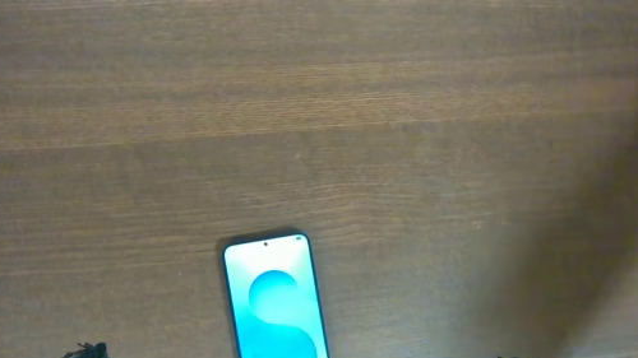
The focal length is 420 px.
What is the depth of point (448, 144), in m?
0.40
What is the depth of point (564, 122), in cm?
41.8
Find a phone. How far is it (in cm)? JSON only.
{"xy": [269, 263], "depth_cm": 35.2}
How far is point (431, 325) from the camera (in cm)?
38.3
